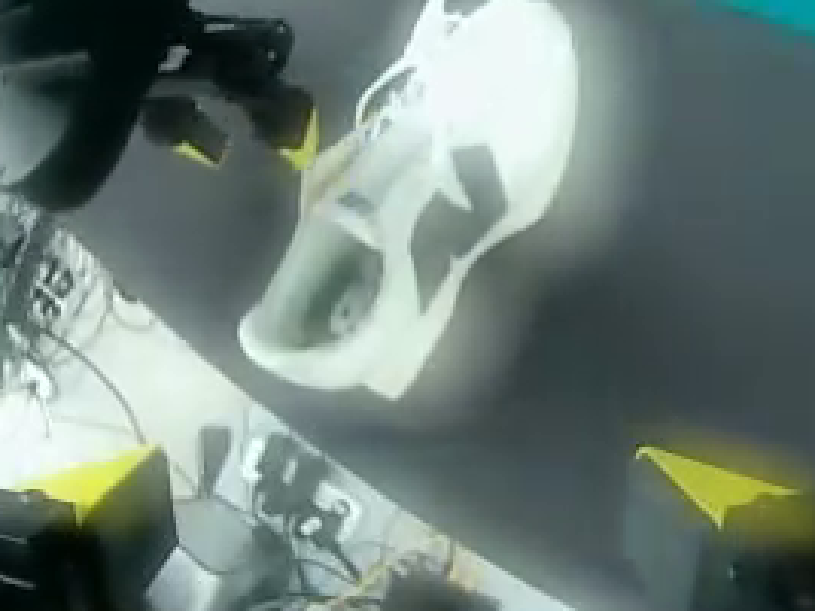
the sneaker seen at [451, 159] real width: 0.12 meters
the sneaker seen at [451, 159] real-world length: 0.28 meters
